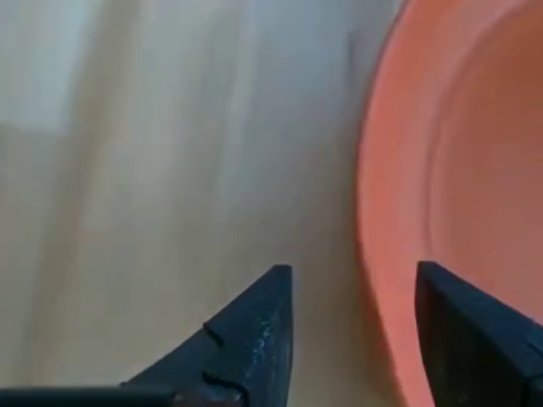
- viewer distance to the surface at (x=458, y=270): 5.2 in
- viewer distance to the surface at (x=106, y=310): 5.4 in
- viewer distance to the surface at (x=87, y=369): 5.3 in
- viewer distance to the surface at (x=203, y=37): 5.8 in
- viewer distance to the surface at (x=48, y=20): 5.7 in
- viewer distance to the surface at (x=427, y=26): 4.8 in
